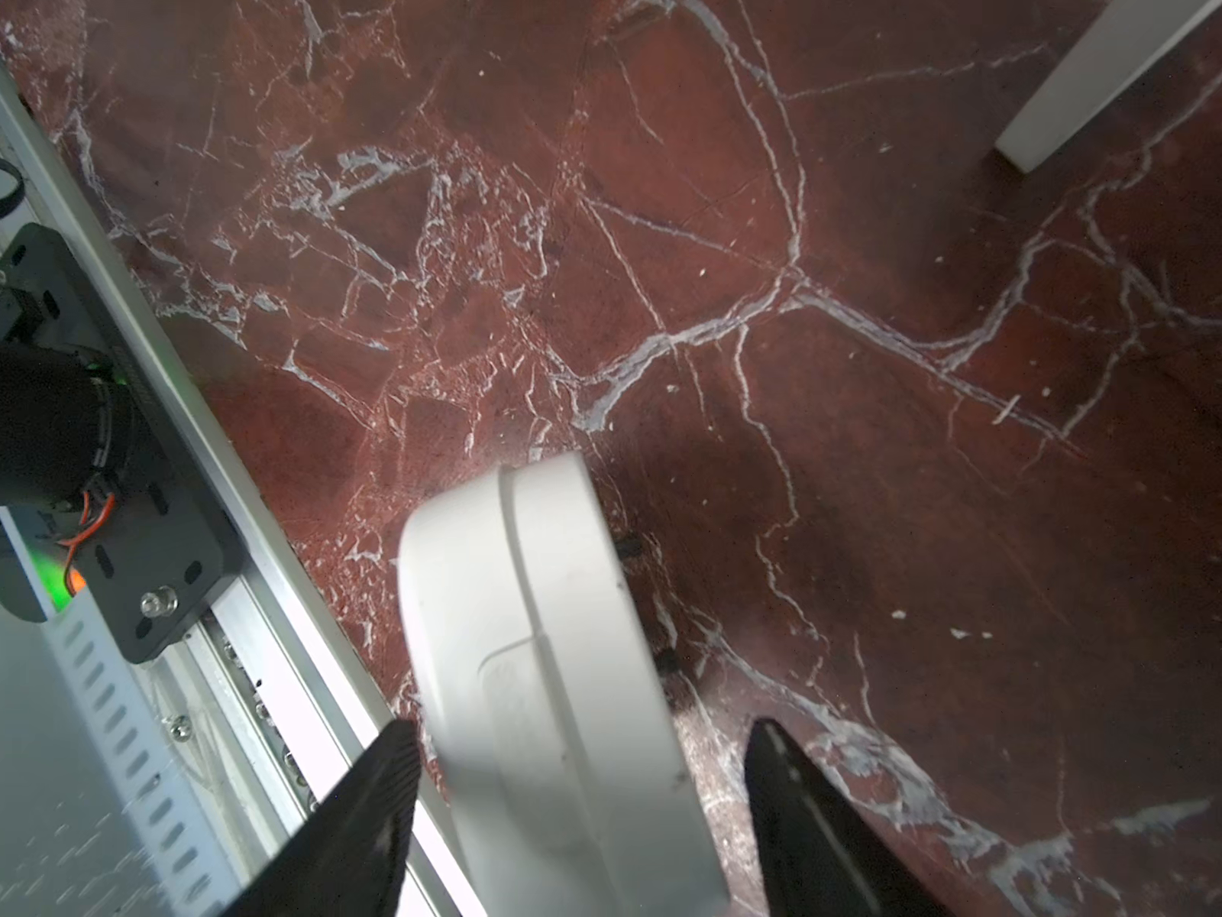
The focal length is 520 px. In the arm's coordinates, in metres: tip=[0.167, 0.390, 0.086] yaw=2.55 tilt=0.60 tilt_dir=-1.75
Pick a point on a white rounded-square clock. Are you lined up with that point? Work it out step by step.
White rounded-square clock: pixel (542, 636)
Spot straight below the gripper: (581, 745)
Gap right in the picture ~ -0.003 m
Gap up in the picture ~ 0.022 m
Picture right, in the arm's axes = (cos(yaw), sin(yaw)) = (cos(2.55), sin(2.55)) = (-0.830, 0.558)
Picture up, in the arm's axes = (-sin(yaw), cos(yaw)) = (-0.558, -0.830)
Move = gap right * picture right + gap up * picture up = -0.003 * (-0.830, 0.558) + 0.022 * (-0.558, -0.830) = (-0.010, -0.020) m
New position = tip + move = (0.167, 0.390) + (-0.010, -0.020) = (0.157, 0.370) m
Distance to move = sqrt((-0.010)**2 + (-0.020)**2) = 0.022 m
Lined up (within 0.02 m)? 0.022 >= 0.02, so no
